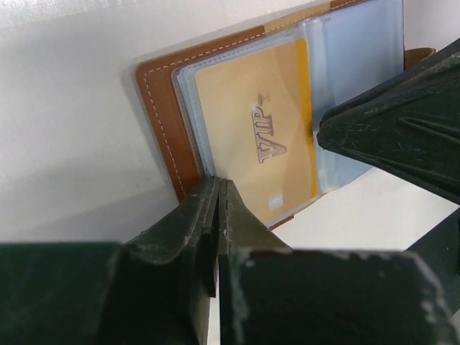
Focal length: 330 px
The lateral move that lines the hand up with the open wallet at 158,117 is 1 inch left.
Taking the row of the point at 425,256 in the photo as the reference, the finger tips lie above it.
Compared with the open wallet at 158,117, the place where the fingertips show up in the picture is lower.
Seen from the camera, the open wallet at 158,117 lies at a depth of 5 inches.
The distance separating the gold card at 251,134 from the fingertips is 1 inch.
